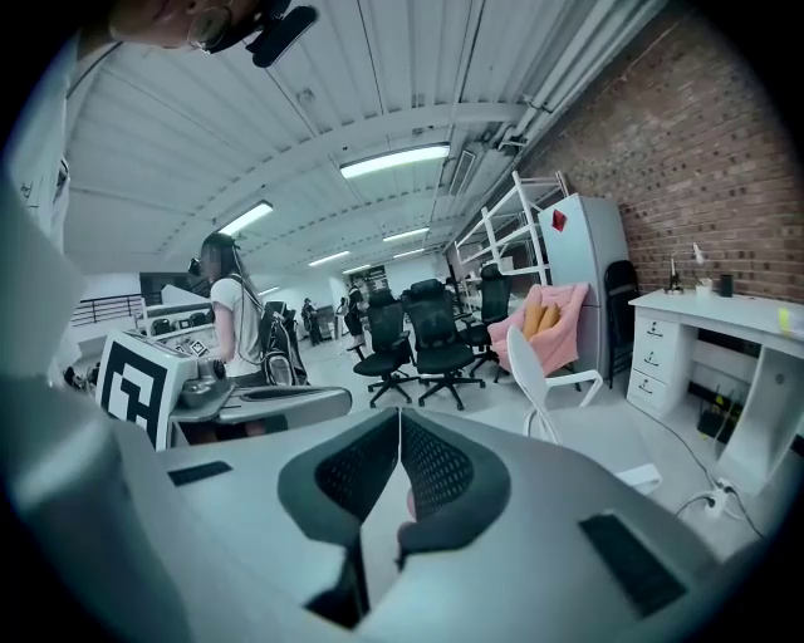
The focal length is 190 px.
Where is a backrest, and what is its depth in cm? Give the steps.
Location: (429, 307)
Opposite edges: (409, 318), (451, 309)
Size in pixels = sqrt((451 - 409)**2 + (318 - 309)**2) = 43 px
Actual size ~ 44.3 cm
Depth = focal length * actual size / size in pixels = 190 * 44.3 / 43 = 195.7 cm
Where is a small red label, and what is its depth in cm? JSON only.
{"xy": [559, 220], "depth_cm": 118.1}
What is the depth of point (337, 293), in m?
4.472
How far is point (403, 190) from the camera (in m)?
3.140
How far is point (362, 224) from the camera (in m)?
4.068
